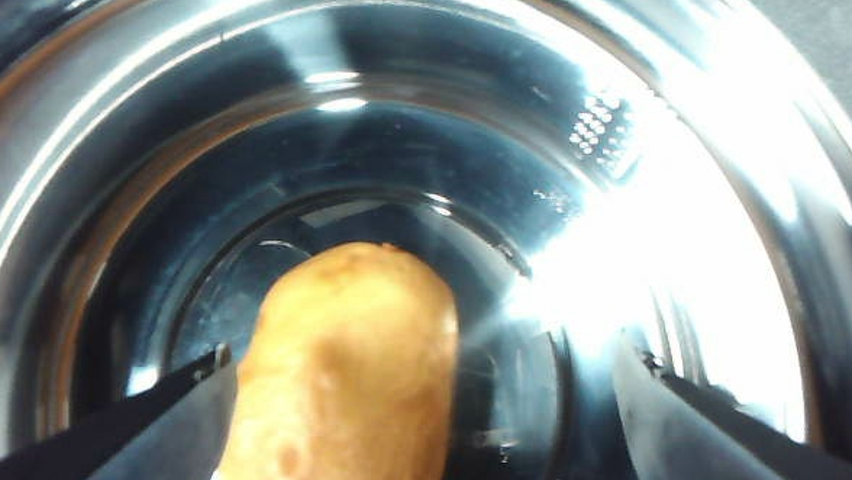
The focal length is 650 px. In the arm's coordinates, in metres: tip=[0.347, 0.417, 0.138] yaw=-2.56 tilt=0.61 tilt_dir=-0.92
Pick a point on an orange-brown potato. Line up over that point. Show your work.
Orange-brown potato: at (338, 415)
Going straight down, the gripper lands at: (430, 366)
Error right in the image ≈ -0.020 m
Error up in the image ≈ -0.011 m
Image right, in the arm's axes = (cos(yaw), sin(yaw)) = (cos(-2.56), sin(-2.56)) = (-0.836, -0.549)
Image up, in the arm's axes = (-sin(yaw), cos(yaw)) = (0.549, -0.836)
Move = error right · image right + error up · image up = -0.020 · (-0.836, -0.549) + (-0.011) · (0.549, -0.836) = (0.011, 0.020) m
Goal = tip + move = (0.347, 0.417) + (0.011, 0.020) = (0.358, 0.437) m
Length of the move = √(0.011² + 0.020²) = 0.023 m
Lined up already (within 0.02 m)? 0.023 ≥ 0.02, so no
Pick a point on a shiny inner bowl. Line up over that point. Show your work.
Shiny inner bowl: at (390, 65)
Going straight down, the gripper lands at: (430, 366)
Error right in the image ≈ -0.014 m
Error up in the image ≈ 0.087 m
Image right, in the arm's axes = (cos(yaw), sin(yaw)) = (cos(-2.56), sin(-2.56)) = (-0.836, -0.549)
Image up, in the arm's axes = (-sin(yaw), cos(yaw)) = (0.549, -0.836)
Move = error right · image right + error up · image up = -0.014 · (-0.836, -0.549) + 0.087 · (0.549, -0.836) = (0.059, -0.065) m
Goal = tip + move = (0.347, 0.417) + (0.059, -0.065) = (0.406, 0.352) m
Length of the move = √(0.059² + (-0.065)²) = 0.088 m
Lined up already (within 0.02 m)? 0.088 ≥ 0.02, so no
